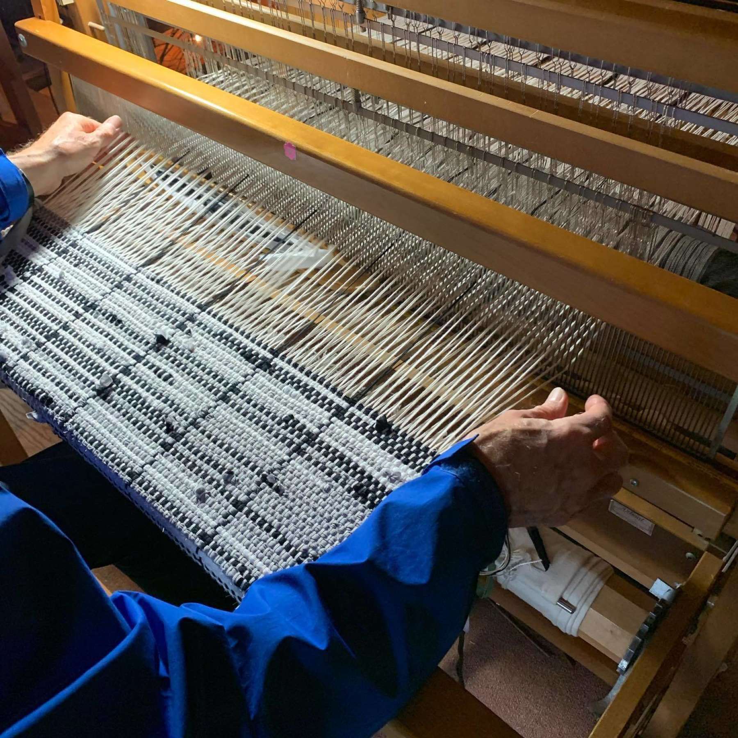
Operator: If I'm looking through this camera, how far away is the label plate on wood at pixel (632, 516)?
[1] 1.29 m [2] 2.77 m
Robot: [1] 1.29 m
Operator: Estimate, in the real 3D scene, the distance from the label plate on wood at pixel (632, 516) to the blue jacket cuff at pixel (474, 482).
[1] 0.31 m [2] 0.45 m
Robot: [1] 0.31 m
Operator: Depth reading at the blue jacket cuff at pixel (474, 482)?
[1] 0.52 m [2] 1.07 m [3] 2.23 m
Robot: [2] 1.07 m
